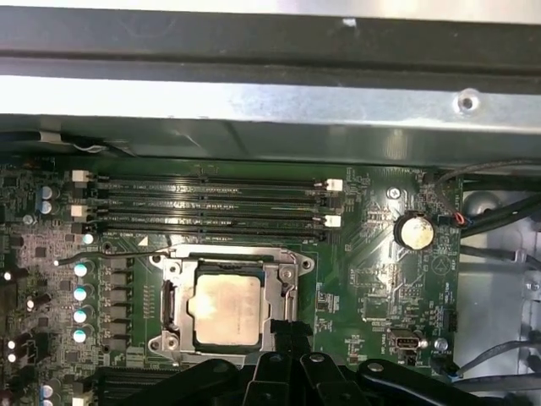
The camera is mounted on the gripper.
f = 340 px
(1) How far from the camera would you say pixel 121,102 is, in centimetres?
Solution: 6.0 centimetres
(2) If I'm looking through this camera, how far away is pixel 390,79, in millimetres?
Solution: 60 millimetres
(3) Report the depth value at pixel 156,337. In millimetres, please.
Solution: 214 millimetres
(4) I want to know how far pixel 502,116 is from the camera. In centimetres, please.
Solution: 6.0 centimetres
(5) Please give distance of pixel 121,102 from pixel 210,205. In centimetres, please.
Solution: 15.1 centimetres
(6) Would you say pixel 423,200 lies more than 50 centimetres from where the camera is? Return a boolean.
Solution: false
